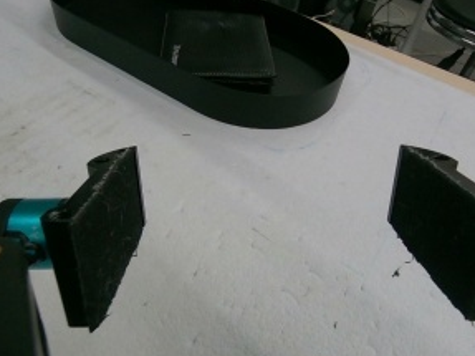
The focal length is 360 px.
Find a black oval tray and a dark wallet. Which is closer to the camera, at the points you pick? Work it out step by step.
Black oval tray: pixel (110, 20), depth ~ 35.6 cm
Dark wallet: pixel (215, 42), depth ~ 31.4 cm
Depths: 31.4 < 35.6
Answer: dark wallet
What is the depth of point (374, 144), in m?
0.27
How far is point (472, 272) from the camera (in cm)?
8.1
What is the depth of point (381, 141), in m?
0.27
